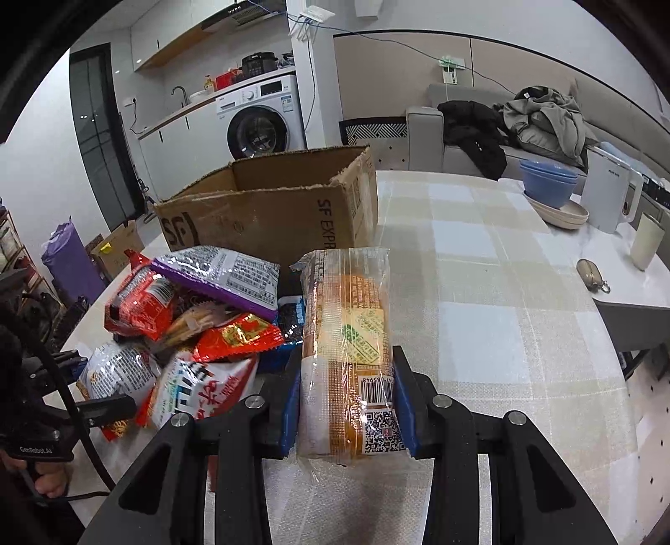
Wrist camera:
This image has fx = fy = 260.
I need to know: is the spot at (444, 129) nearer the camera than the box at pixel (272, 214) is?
Nope
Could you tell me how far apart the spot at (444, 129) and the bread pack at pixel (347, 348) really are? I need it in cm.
Roughly 158.7 centimeters.
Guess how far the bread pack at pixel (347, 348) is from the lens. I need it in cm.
The camera is 10.5 centimeters from the bread pack at pixel (347, 348).
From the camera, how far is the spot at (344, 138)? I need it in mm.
2073 millimeters or so.
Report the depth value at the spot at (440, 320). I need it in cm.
Around 22.2 centimeters.
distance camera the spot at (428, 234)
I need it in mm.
327 millimeters.
